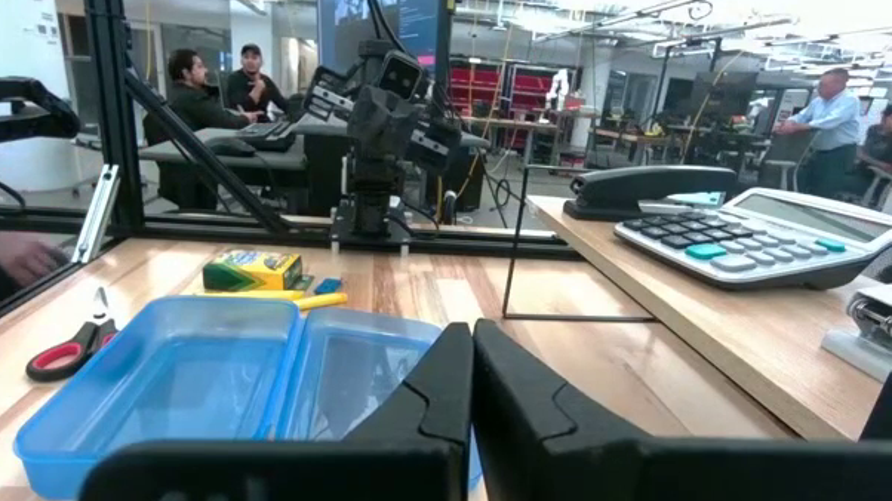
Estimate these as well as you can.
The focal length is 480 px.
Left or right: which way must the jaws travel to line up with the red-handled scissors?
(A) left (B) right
A
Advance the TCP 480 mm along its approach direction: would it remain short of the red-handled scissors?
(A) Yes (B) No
B
